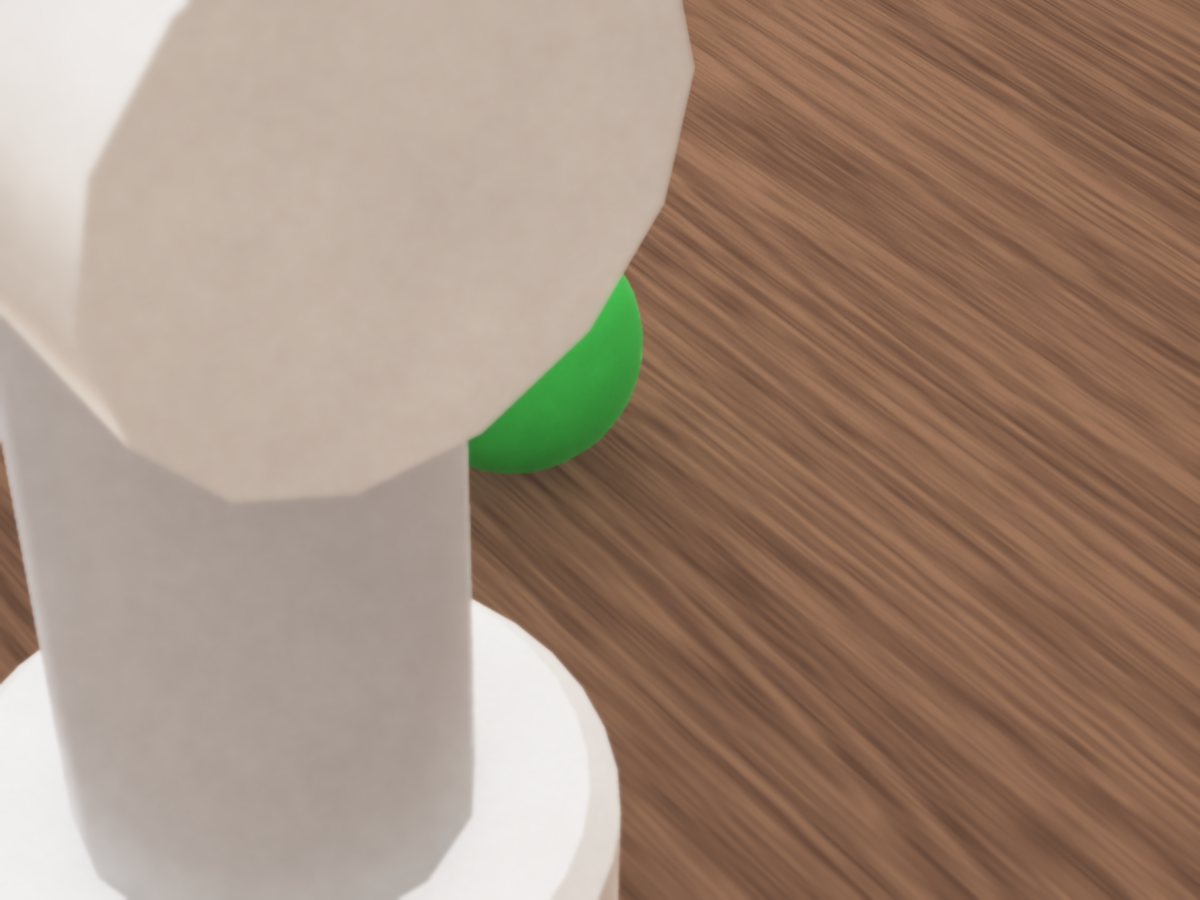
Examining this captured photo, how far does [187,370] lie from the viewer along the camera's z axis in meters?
0.23

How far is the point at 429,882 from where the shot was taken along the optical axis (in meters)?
0.31

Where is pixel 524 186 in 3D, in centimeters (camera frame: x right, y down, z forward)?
(-0.7, -2.5, 24.0)

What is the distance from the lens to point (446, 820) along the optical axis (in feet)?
1.03

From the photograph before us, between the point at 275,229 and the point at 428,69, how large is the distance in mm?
19

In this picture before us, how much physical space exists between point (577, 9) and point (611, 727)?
17.0 cm

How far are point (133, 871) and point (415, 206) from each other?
110 mm

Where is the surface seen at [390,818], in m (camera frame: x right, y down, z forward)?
(-0.025, 0.044, 0.302)

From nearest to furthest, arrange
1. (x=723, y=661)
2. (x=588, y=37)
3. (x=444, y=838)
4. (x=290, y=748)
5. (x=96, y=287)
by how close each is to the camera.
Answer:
(x=96, y=287)
(x=588, y=37)
(x=290, y=748)
(x=444, y=838)
(x=723, y=661)

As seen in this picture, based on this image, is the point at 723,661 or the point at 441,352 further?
the point at 723,661

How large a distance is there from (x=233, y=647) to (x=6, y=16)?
0.08 metres

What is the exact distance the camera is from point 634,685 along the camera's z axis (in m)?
0.39

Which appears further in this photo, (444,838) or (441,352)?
(444,838)

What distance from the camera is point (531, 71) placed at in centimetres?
23.3

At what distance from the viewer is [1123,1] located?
1.769ft

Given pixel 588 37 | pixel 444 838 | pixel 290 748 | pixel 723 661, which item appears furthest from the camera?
pixel 723 661

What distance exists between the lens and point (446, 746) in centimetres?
30.6

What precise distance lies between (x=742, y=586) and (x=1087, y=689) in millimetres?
56

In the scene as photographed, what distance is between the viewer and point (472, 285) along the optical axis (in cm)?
24.3

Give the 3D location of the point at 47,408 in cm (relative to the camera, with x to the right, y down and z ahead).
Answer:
(-5.6, -0.4, 26.0)

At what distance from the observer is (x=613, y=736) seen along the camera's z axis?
1.247ft

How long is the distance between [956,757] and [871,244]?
4.99 inches

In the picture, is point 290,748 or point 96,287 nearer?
point 96,287
